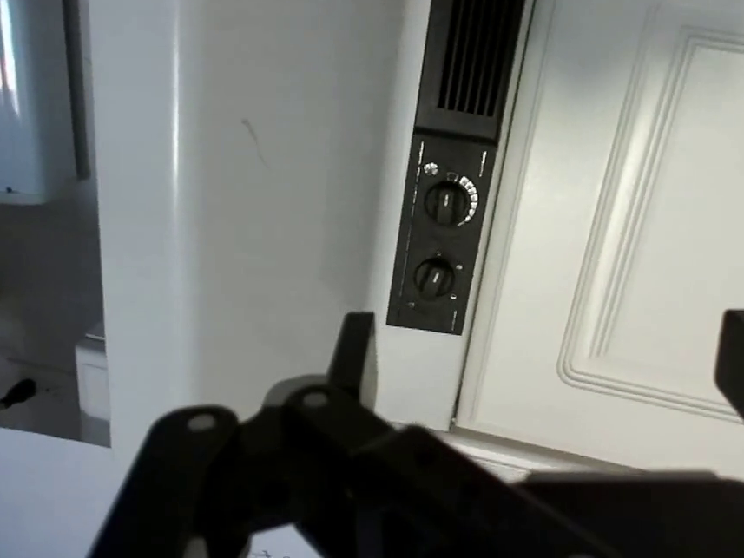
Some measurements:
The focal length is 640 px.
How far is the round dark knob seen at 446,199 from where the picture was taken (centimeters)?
37.8
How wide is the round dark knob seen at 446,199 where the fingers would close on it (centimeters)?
2.7
